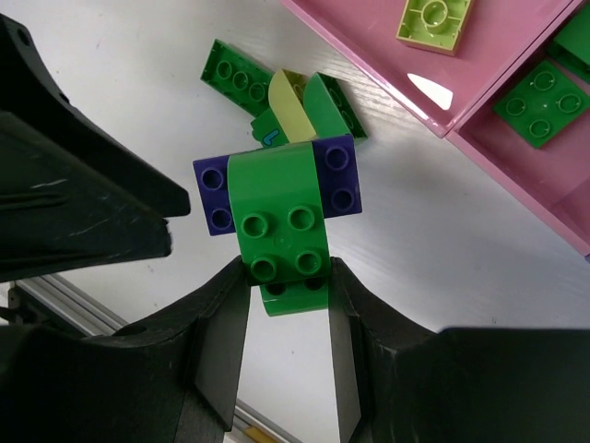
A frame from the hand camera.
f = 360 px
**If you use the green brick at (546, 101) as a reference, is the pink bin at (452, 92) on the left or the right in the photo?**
Left

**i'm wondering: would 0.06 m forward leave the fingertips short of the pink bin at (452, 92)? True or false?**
True

